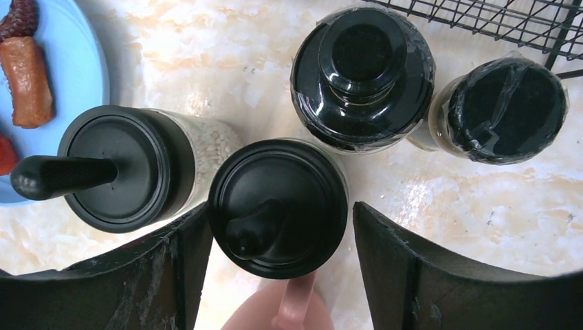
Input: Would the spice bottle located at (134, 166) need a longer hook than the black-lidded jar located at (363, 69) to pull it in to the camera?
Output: yes
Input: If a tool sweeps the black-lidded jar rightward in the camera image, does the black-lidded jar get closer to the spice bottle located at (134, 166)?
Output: no
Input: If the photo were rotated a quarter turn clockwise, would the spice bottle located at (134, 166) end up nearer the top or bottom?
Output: top
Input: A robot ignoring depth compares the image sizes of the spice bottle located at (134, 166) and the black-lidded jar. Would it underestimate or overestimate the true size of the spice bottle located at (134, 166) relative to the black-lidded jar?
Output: underestimate
